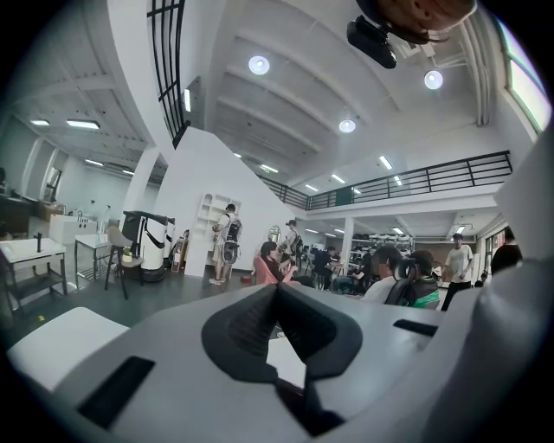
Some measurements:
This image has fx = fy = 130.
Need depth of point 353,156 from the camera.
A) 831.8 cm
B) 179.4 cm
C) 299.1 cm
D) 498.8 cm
D
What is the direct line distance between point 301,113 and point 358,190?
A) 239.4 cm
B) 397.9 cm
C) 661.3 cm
B
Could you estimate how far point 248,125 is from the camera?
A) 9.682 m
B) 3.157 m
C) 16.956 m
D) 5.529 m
D
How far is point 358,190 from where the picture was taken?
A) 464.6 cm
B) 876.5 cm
A
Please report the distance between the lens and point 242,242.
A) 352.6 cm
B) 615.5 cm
A
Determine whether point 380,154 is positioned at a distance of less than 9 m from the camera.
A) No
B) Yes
B
